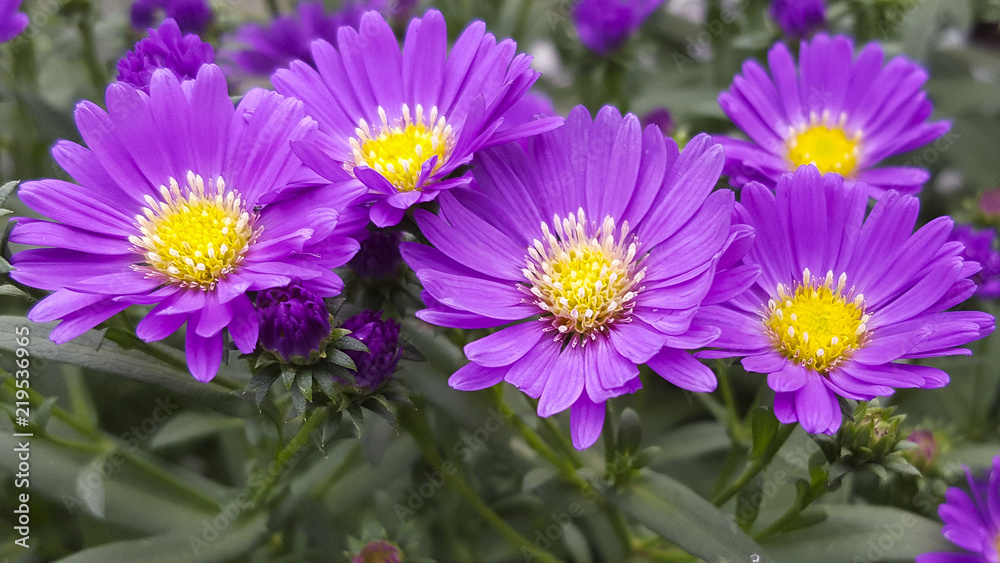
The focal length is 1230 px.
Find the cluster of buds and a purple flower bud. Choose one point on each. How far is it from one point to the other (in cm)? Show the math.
Cluster of buds: at (325, 356), depth ≈ 11.5 cm
Purple flower bud: at (164, 56), depth ≈ 12.3 cm
Gap in the image plane ≈ 3.4 cm
Depth gap = 12.3 - 11.5 = 0.8 cm
Straight-line distance = √(gap in the image plane² + depth gap²) = √(3.4² + 0.8²) = 3.5 cm
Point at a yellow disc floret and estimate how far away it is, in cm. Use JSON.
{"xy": [583, 276], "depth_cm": 12.7}
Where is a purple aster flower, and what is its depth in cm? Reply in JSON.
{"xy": [178, 215], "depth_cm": 12.6}
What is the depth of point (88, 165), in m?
0.120
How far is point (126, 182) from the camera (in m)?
0.122
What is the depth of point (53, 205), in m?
0.115
